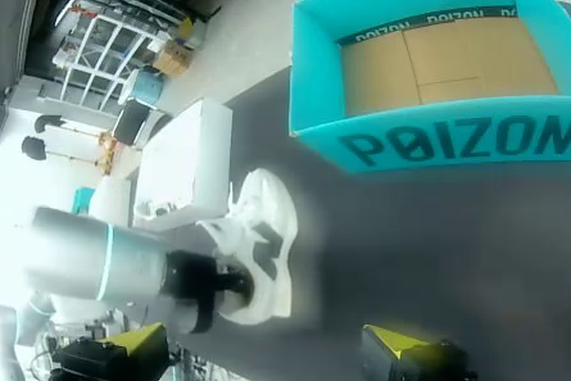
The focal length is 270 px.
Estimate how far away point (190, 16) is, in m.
2.645
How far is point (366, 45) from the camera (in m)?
0.408
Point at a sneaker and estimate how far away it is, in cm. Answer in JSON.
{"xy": [257, 234], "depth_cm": 46.0}
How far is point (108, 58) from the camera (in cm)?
304.3
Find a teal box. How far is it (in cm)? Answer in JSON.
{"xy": [457, 119], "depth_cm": 20.5}
